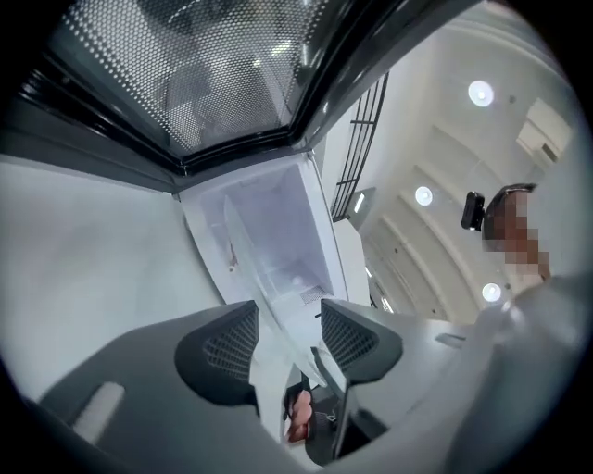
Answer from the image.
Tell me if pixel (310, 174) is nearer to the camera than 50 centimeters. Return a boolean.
true

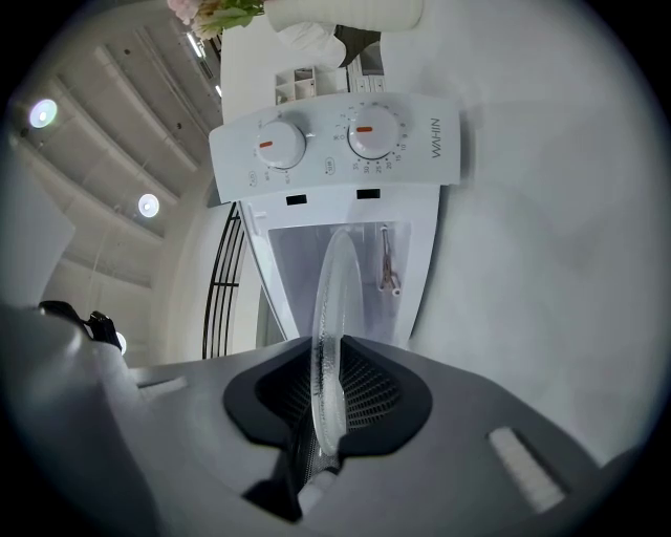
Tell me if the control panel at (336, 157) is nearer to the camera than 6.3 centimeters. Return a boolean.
false

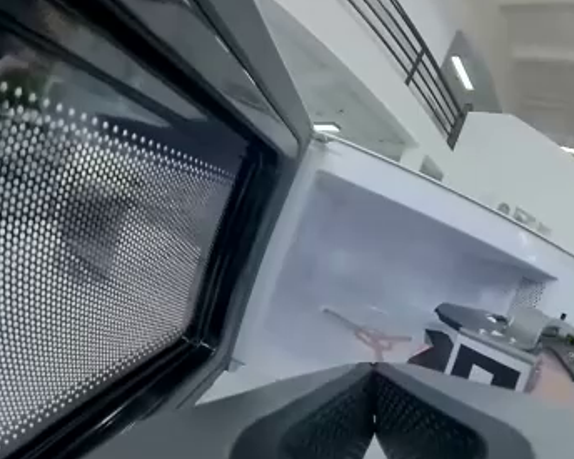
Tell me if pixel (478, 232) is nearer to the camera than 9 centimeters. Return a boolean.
false

